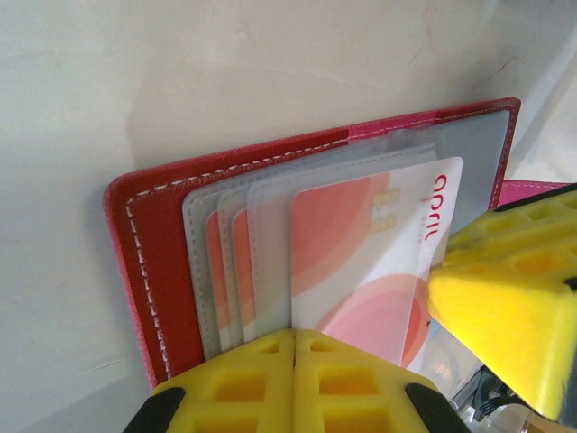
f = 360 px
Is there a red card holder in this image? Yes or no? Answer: yes
